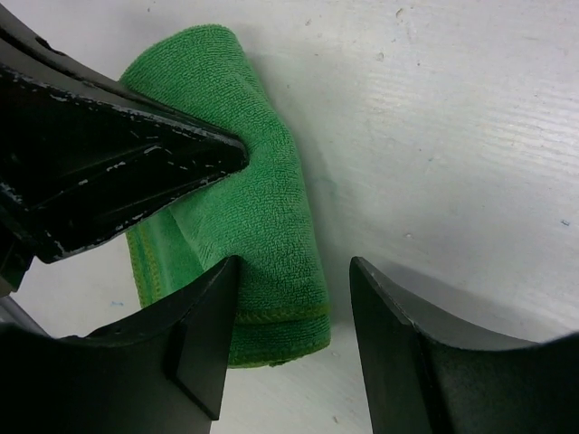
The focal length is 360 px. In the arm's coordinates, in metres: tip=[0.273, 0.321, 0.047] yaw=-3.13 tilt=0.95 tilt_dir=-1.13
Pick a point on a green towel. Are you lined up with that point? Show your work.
Green towel: at (251, 216)
Going straight down, the gripper lands at: (293, 265)
Offset right in the image ≈ -0.014 m
Offset up in the image ≈ 0.020 m
Image right, in the arm's axes = (cos(yaw), sin(yaw)) = (cos(-3.13), sin(-3.13)) = (-1.000, -0.012)
Image up, in the arm's axes = (-sin(yaw), cos(yaw)) = (0.012, -1.000)
Move = offset right × image right + offset up × image up = -0.014 × (-1.000, -0.012) + 0.020 × (0.012, -1.000) = (0.014, -0.020) m
Goal = tip + move = (0.273, 0.321) + (0.014, -0.020) = (0.287, 0.301) m
Length of the move = √(0.014² + (-0.020)²) = 0.024 m
Lined up (within 0.02 m)? 0.024 ≥ 0.02, so no
